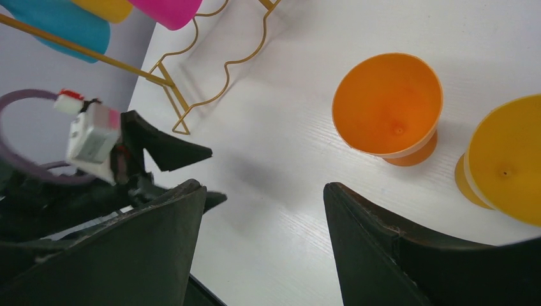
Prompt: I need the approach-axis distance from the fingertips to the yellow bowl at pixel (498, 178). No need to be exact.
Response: 6 centimetres.

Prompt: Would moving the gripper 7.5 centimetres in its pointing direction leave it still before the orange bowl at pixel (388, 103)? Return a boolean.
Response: True

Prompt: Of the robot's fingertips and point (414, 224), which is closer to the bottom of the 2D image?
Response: Point (414, 224).

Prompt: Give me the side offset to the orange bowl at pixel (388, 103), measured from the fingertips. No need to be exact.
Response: Right 12 centimetres.

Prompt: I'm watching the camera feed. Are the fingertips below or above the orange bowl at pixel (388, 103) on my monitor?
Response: Below.

